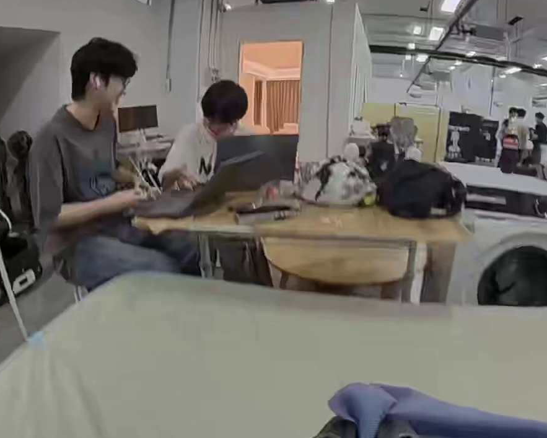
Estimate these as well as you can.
(1) How far is the spot at pixel column 356, row 25 from the pale counter at pixel column 214, row 386?
Solution: The estimated distance from the pale counter at pixel column 214, row 386 to the spot at pixel column 356, row 25 is 623.5 centimetres.
(2) Figure out whether the spot at pixel column 106, row 259 or the spot at pixel column 356, row 25 is nearer the camera.
Solution: The spot at pixel column 356, row 25 and the spot at pixel column 106, row 259 differ in depth, and the closer of them is the spot at pixel column 106, row 259.
(3) How far off is the pale counter at pixel column 214, row 386 from whoever took this picture?
Solution: Measured from the camera, the pale counter at pixel column 214, row 386 is 57.0 centimetres away.
(4) How far off is the spot at pixel column 352, row 280 from whoever took this picture?
Solution: Measured from the camera, the spot at pixel column 352, row 280 is 124.3 centimetres away.
(5) the depth at the spot at pixel column 531, row 37?
Solution: Looking through the camera, the spot at pixel column 531, row 37 is about 593.2 centimetres away.
(6) Could you tell me how far apart the spot at pixel column 531, row 37 and the spot at pixel column 285, row 192 really are?
Solution: The estimated distance from the spot at pixel column 285, row 192 to the spot at pixel column 531, row 37 is 843.7 centimetres.
(7) What's the distance from my viewpoint to the spot at pixel column 285, row 192?
Solution: The spot at pixel column 285, row 192 lies at roughly 121.0 centimetres from the camera.
